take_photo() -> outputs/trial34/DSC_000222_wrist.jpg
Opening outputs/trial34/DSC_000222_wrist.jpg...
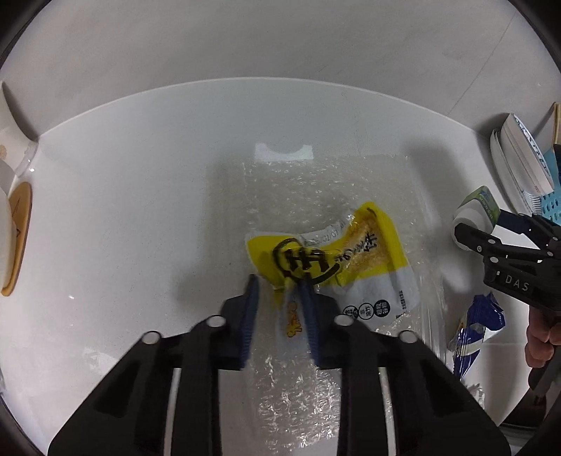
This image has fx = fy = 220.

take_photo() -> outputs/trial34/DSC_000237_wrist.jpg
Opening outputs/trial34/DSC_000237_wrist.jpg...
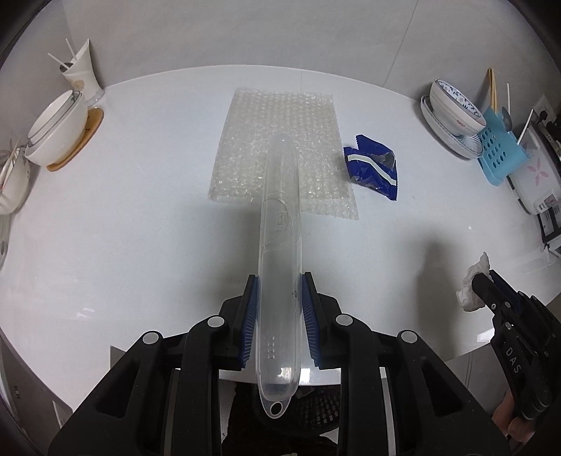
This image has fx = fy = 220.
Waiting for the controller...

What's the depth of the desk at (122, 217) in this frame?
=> Approximately 22.6 centimeters
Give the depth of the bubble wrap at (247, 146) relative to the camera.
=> Approximately 27.6 centimeters
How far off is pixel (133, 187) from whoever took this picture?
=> Approximately 24.4 centimeters
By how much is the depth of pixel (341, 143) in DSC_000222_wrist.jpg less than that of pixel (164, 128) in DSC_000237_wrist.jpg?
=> 10.0 centimeters
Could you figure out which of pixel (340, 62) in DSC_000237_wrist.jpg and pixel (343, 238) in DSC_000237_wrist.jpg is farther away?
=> Pixel (340, 62) in DSC_000237_wrist.jpg
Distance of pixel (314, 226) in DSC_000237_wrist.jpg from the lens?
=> Approximately 23.9 centimeters
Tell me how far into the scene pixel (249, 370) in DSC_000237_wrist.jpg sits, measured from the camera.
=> Approximately 18.0 centimeters
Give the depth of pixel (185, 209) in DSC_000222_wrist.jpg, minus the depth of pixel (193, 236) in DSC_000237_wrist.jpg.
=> -6.9 centimeters
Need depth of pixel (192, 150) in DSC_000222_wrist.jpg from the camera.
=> Approximately 17.2 centimeters
